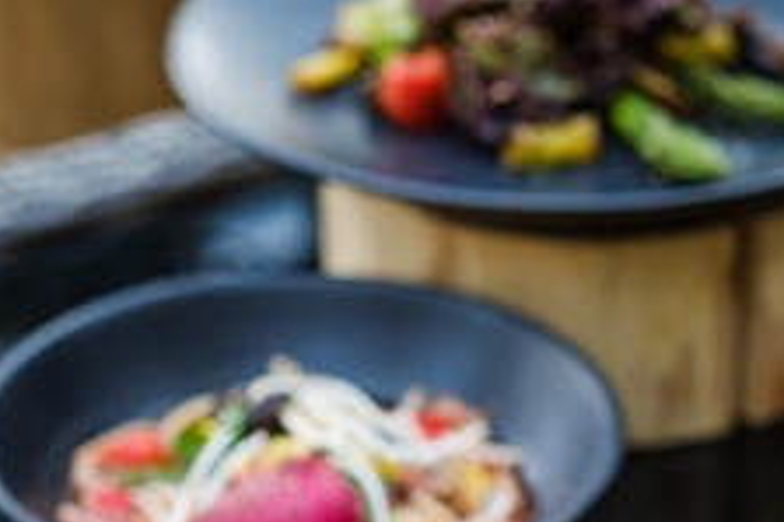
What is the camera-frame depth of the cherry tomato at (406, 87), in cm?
162.1
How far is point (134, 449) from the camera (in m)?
1.520
